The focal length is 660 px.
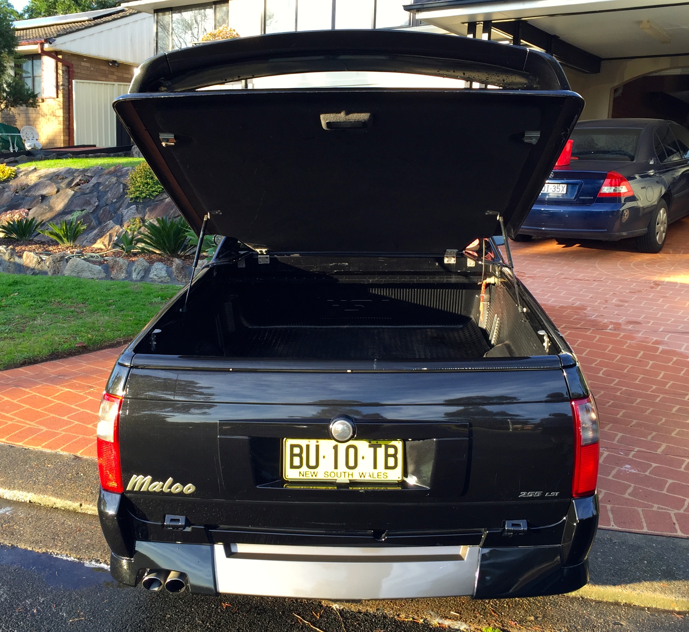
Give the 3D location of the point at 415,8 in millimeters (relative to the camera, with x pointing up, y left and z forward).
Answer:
(4990, -1153, 10750)

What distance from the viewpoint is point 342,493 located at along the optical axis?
7.02 feet

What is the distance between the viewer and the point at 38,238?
38.7 ft

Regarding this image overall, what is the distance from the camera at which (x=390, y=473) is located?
2123 millimetres

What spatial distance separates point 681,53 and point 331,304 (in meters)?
13.3

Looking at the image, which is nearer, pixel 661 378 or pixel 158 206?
pixel 661 378

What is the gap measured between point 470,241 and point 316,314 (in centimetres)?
100

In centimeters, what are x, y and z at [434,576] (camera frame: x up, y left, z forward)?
(-84, -29, 213)

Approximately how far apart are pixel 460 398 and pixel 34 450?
2861 mm

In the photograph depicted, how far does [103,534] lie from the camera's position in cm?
239

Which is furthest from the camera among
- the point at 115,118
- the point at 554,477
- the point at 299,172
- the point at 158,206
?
the point at 115,118

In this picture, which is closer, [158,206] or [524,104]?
[524,104]

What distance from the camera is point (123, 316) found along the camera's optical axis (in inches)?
262

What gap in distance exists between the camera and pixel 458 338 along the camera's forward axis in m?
3.66

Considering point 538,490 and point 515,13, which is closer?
point 538,490

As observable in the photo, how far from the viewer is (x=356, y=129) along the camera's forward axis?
253 cm

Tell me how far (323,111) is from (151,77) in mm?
650

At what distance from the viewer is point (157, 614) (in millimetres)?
2684

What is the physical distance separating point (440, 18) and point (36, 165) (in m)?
10.00

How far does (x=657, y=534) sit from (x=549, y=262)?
668 cm

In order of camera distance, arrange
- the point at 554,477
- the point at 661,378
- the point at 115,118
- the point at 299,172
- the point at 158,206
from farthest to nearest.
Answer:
the point at 115,118 → the point at 158,206 → the point at 661,378 → the point at 299,172 → the point at 554,477

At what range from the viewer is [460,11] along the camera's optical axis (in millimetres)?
10258

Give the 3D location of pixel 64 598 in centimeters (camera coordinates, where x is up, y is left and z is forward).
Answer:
(-118, 117, 277)
